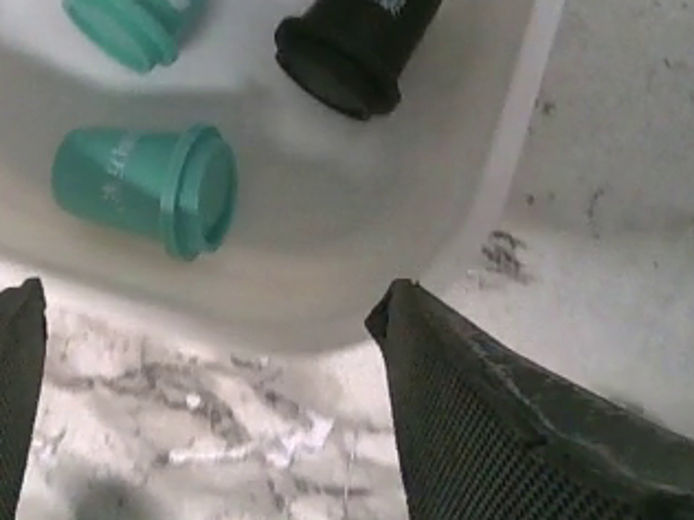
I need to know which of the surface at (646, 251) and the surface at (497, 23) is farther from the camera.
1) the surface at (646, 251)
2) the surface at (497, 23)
1) the surface at (646, 251)
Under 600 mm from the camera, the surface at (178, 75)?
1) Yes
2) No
1) Yes
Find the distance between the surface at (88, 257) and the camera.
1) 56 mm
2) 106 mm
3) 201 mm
3) 201 mm
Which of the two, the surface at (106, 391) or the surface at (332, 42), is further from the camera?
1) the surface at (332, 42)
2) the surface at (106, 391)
2) the surface at (106, 391)
